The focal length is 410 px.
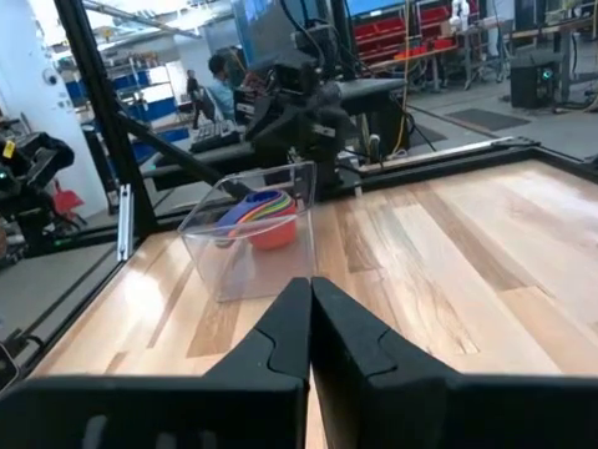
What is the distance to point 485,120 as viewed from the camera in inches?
191.88

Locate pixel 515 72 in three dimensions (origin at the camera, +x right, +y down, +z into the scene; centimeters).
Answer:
(255.0, -179.6, 495.0)

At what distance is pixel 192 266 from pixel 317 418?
1.174 ft

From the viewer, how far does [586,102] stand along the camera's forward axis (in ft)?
14.714

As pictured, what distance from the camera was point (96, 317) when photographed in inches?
19.91

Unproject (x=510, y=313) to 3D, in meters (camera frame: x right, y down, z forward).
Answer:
(0.188, 0.080, 0.373)

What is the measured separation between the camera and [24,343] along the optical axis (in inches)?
17.52

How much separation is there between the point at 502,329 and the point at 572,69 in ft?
19.034

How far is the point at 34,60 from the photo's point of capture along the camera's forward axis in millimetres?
3796

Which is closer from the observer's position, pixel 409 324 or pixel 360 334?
pixel 360 334

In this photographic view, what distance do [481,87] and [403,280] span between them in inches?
235.86

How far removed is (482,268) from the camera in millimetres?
447

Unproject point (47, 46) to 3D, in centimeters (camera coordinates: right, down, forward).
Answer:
(-256.5, -181.5, 392.7)

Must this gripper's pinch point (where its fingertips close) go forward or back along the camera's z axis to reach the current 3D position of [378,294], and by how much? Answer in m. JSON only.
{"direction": "forward", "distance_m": 0.328}

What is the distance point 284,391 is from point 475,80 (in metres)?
6.119

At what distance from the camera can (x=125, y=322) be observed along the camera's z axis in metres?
0.481

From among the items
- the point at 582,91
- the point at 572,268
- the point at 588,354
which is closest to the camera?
the point at 588,354

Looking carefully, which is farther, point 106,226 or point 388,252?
point 106,226

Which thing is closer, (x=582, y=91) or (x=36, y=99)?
(x=36, y=99)

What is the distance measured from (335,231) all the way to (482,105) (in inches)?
216.97

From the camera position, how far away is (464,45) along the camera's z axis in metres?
5.207

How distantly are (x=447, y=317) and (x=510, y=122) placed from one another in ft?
15.972

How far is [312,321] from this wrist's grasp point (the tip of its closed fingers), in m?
0.024

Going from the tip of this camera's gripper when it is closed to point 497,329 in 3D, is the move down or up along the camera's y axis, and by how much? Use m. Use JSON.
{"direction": "down", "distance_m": 0.071}

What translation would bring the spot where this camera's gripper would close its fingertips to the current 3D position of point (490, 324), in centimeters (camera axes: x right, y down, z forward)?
(16.4, 6.9, 25.4)

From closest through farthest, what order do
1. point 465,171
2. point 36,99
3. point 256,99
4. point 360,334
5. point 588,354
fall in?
point 360,334 < point 588,354 < point 256,99 < point 465,171 < point 36,99

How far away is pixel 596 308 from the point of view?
14.13 inches
